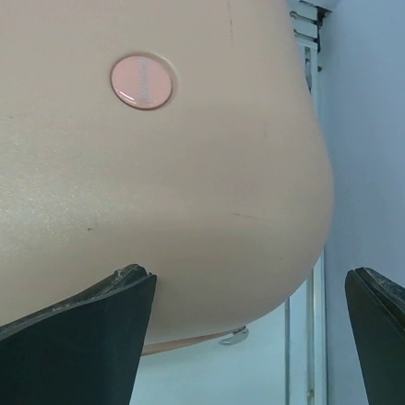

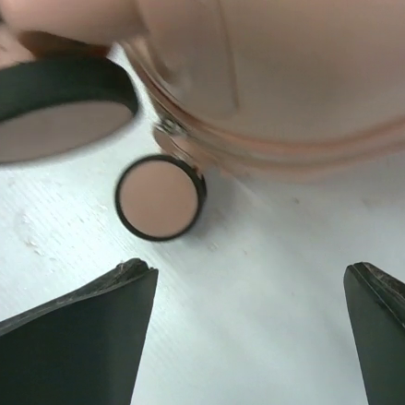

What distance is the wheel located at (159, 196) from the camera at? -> 9 in
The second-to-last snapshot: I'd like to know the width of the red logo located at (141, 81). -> 1 in
